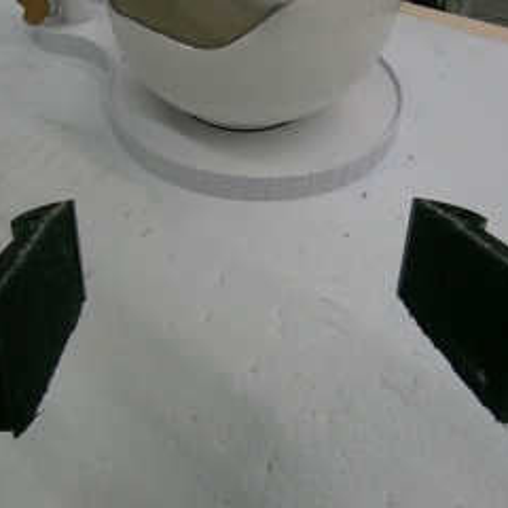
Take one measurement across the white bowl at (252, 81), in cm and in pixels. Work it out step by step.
True span ≈ 10.6 cm
Edge pixels: (132, 64), (373, 64)
Span in the image = 373 - 132 = 241 px
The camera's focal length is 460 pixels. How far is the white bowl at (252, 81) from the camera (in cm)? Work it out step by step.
Distance = focal length · true span / span in the image = 460 · 10.6 / 241 = 20.2 cm
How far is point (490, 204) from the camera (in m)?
0.22
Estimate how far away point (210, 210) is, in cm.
21.9
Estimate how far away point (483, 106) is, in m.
0.27
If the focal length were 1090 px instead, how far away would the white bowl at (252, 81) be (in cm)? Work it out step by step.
Distance = focal length · true span / span in the image = 1090 · 10.6 / 241 = 47.9 cm
